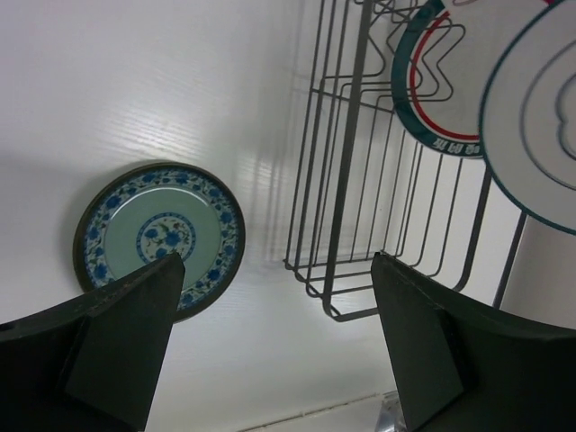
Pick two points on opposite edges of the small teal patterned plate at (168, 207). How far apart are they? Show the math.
Real span ≈ 14.9 cm
Edge pixels: (85, 210), (240, 261)
Apparent span = √((240 − 85)² + (261 − 210)²) = 163 px
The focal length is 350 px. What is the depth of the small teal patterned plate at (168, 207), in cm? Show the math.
Distance from the camera = focal length × real span ÷ apparent span = 350 × 14.9 ÷ 163 = 32.0 cm
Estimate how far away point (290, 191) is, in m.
0.40
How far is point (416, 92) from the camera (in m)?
0.42
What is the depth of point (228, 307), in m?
0.38
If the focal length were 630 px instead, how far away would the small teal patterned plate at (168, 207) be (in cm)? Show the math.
Distance from the camera = focal length × real span ÷ apparent span = 630 × 14.9 ÷ 163 = 57.6 cm
